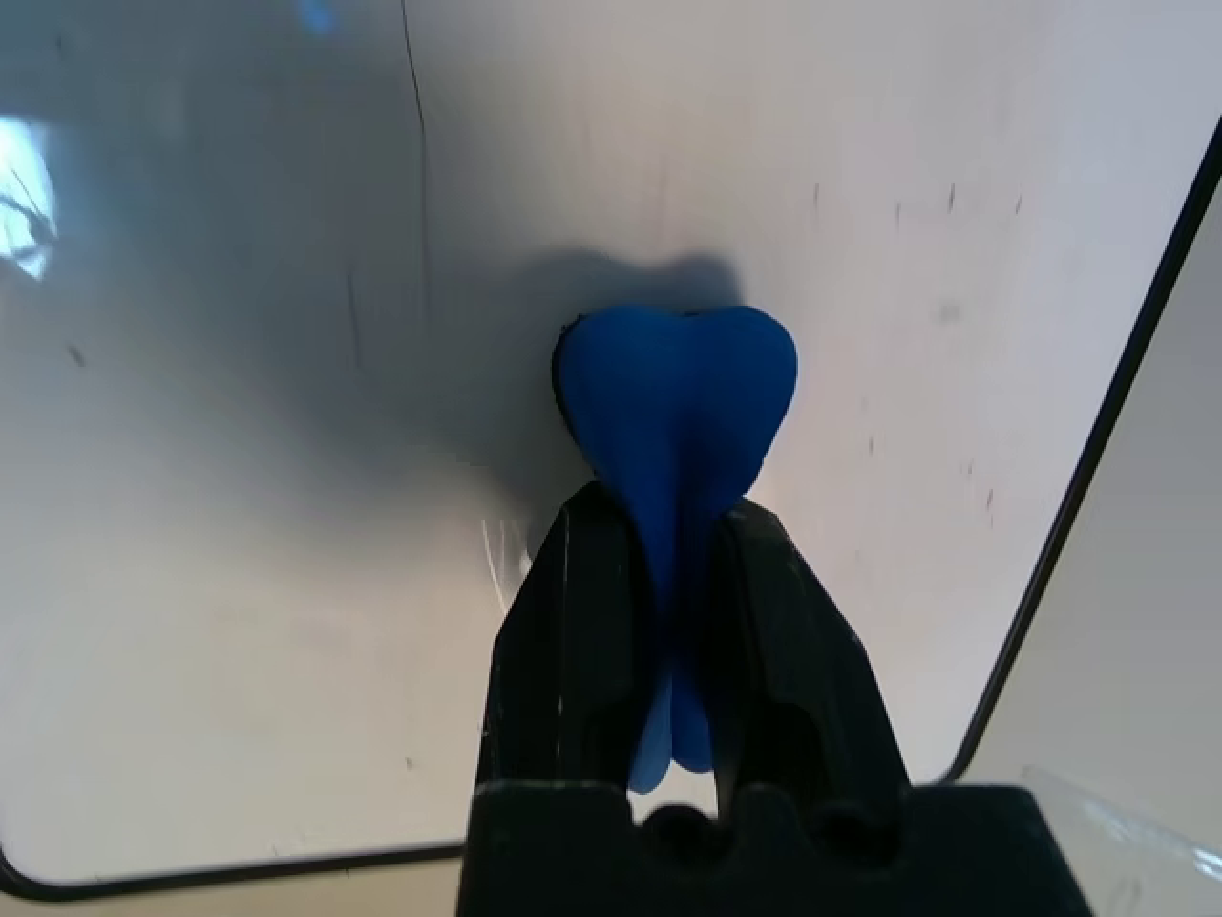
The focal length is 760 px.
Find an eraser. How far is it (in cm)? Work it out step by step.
Pixel: (676, 394)
Edge pixels: (675, 312), (675, 761)
Size in the image = 761 - 312 = 449 px
Real size ≈ 6.9 cm
Depth = focal length * real size / size in the image = 760 * 6.9 / 449 = 11.7 cm
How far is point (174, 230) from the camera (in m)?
0.10
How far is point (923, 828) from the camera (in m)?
0.06
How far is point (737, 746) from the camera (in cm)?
8.7
